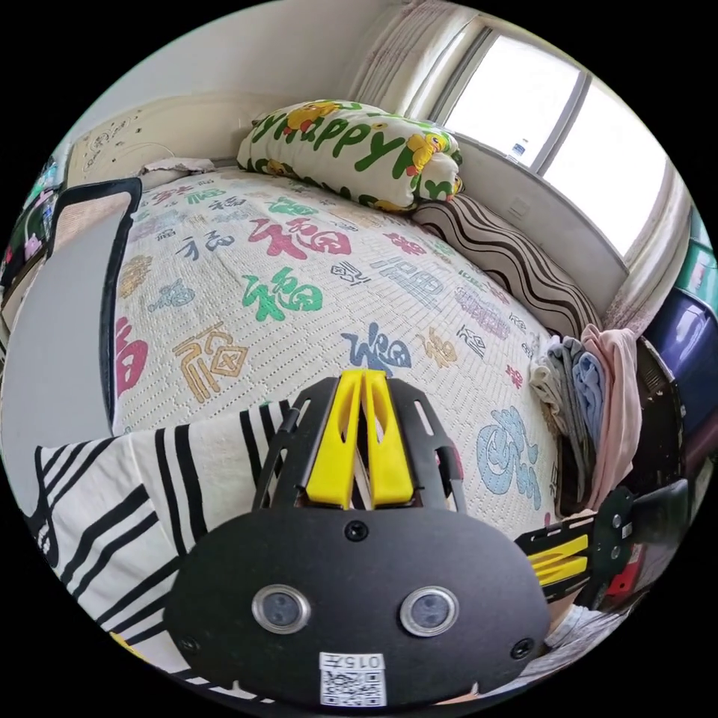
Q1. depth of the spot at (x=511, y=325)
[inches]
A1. About 18.6 in

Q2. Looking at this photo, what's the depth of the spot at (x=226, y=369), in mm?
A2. About 181 mm

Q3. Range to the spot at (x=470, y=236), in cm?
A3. About 66.7 cm

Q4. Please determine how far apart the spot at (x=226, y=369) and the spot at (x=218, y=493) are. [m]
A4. About 0.115 m

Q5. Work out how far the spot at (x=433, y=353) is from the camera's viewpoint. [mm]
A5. About 290 mm

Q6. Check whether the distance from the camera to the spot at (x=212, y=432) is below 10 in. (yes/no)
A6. Yes

